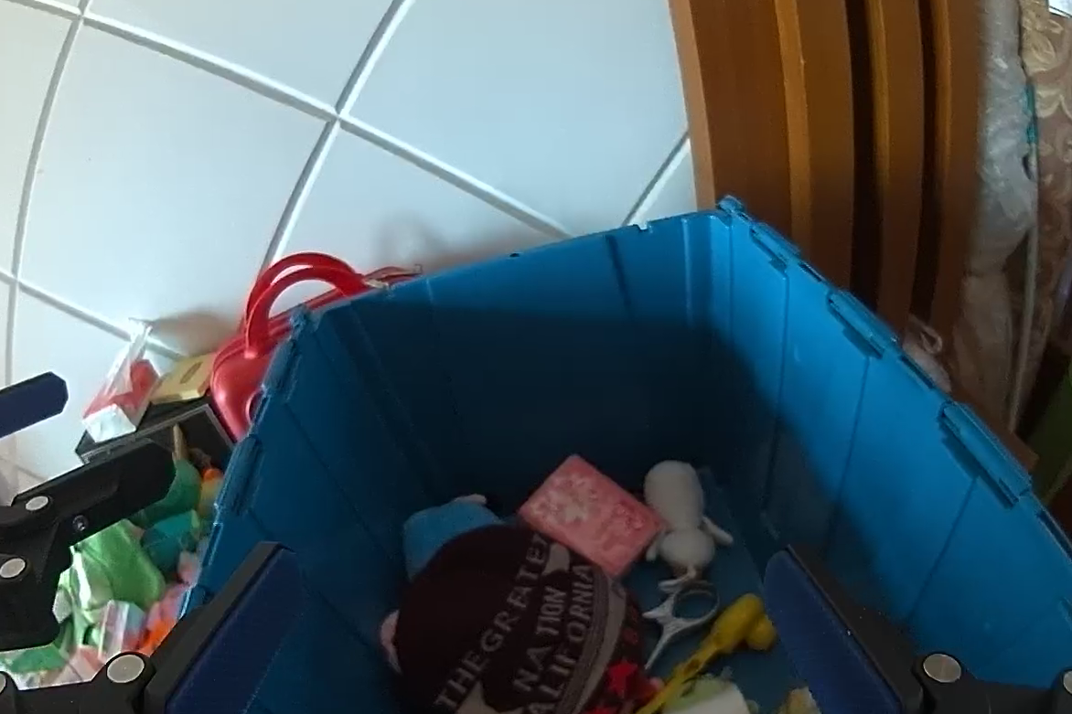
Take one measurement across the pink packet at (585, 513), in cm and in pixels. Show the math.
Actual span ≈ 11.7 cm
Endpoints: (543, 482), (641, 554)
Apparent span = sqrt((641 - 543)^2 + (554 - 482)^2) = 122 px
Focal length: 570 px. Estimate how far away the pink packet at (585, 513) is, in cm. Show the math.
Distance = focal length * actual span / apparent span = 570 * 11.7 / 122 = 54.7 cm
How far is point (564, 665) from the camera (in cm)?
37.1
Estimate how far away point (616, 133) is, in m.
0.70
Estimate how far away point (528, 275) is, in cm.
48.7
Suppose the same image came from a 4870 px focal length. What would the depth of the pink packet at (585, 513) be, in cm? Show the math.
Distance = focal length * actual span / apparent span = 4870 * 11.7 / 122 = 467.0 cm
